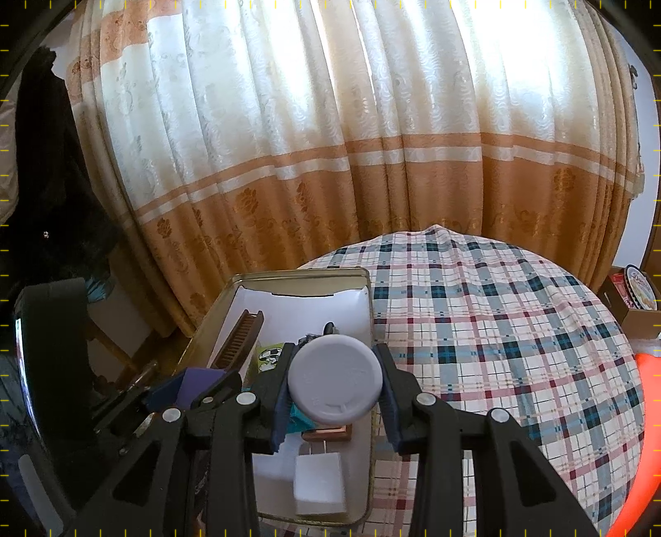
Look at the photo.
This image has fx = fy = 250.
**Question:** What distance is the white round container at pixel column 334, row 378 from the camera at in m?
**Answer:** 0.090

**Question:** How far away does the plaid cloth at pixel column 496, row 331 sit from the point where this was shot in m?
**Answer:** 0.257

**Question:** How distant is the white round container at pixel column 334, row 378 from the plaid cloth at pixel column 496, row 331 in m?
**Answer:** 0.258

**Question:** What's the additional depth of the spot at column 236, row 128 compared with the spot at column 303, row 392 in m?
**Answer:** 0.480

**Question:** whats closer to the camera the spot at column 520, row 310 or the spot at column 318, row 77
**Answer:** spot at column 520, row 310

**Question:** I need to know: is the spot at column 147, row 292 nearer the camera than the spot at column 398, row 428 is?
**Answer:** No.

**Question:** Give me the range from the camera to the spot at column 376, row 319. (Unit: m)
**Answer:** 0.318

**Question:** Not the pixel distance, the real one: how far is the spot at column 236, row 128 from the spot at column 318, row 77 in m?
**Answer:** 0.274

